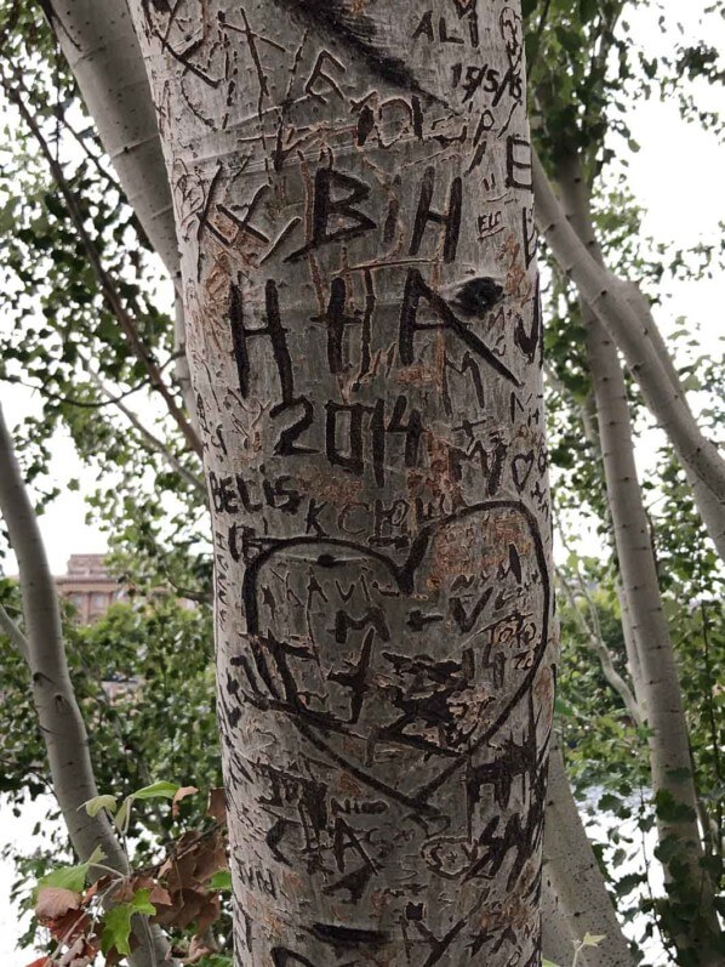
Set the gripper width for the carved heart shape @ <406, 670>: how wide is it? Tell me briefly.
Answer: I'd estimate 24.7cm.
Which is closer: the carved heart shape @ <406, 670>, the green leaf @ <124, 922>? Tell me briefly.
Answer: It's the carved heart shape.
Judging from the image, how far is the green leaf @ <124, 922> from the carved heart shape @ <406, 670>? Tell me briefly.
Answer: approx 54.2cm
